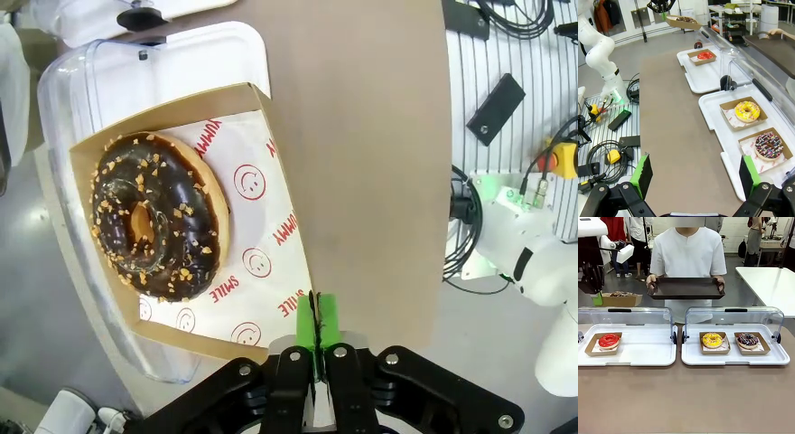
The photo places point <562, 327> at a depth of 0.33 meters.
Of point <24, 186> and point <423, 262>, nearest the camera position is point <423, 262>.
Point <38, 276> is at a depth of 1.66 meters.
The range from the camera to point <348, 304> is 0.53 meters.
In camera coordinates, point <58, 360> has a depth of 2.01 meters.
